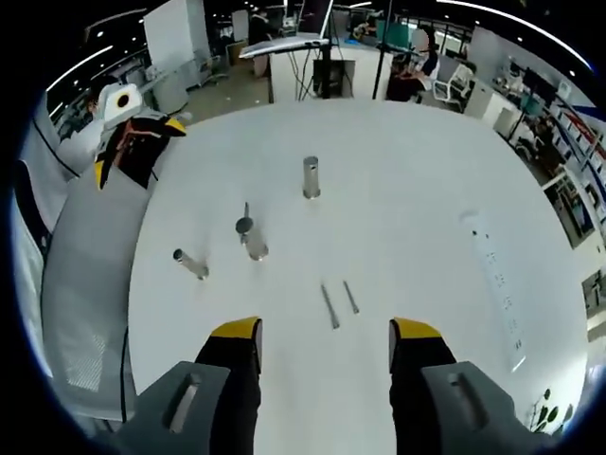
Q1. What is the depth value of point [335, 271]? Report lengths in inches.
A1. 9.4 inches

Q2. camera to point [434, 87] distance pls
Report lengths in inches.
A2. 56.6 inches

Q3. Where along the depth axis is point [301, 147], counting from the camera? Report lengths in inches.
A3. 14.3 inches

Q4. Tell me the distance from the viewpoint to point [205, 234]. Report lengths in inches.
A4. 10.4 inches

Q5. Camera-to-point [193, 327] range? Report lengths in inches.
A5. 7.8 inches

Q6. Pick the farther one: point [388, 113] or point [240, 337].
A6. point [388, 113]

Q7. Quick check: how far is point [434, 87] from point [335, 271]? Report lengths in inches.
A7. 91.8 inches

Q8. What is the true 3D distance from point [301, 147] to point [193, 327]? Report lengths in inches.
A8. 13.8 inches

